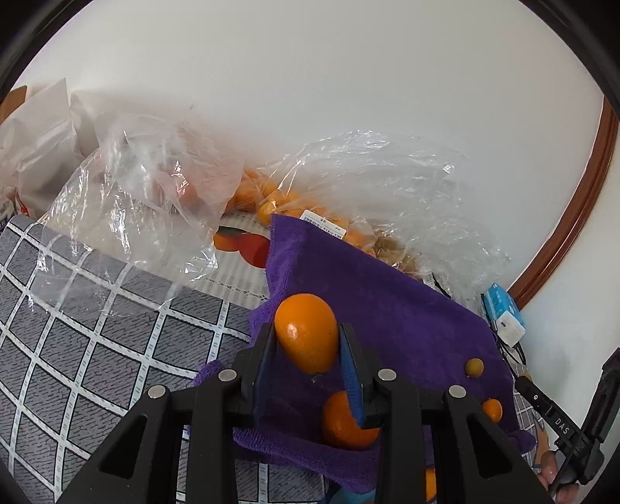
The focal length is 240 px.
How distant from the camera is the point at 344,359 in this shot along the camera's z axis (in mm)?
98

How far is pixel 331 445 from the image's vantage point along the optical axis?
4.33 inches

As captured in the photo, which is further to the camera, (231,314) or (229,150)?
(229,150)

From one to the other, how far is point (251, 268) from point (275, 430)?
0.157 m

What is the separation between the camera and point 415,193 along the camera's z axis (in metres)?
0.322

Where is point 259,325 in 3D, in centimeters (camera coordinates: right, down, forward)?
(-3.2, 3.8, 15.6)

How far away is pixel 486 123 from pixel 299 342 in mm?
468

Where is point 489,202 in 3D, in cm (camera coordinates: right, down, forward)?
(37.1, -13.4, 36.3)

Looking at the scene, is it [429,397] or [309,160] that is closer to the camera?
[429,397]

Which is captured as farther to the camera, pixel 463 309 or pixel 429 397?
pixel 463 309

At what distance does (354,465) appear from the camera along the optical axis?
9.3 centimetres

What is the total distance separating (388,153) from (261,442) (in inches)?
12.19

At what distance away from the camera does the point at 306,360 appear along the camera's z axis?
0.101 metres

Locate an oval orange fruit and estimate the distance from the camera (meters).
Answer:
[306,332], 0.102 meters

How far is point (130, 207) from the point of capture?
6.21 inches

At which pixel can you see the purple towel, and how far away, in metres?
(388, 310), 0.261 metres

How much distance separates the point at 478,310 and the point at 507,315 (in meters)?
0.073

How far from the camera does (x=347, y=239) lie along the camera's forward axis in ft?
0.931

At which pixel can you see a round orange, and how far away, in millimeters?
(345, 421), 112 millimeters

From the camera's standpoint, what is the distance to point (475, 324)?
0.291 m
